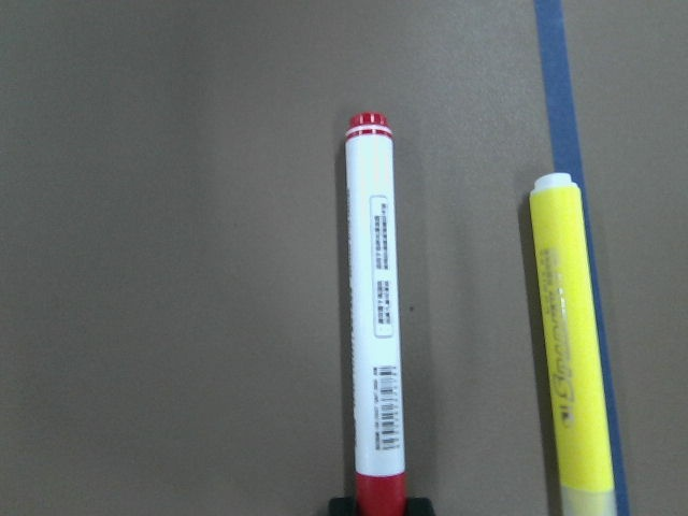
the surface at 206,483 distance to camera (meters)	0.159
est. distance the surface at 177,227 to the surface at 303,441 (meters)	0.083
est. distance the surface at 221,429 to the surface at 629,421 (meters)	0.133
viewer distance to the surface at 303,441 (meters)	0.161
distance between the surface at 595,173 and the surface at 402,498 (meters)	0.126
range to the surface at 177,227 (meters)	0.171
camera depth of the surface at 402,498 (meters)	0.149
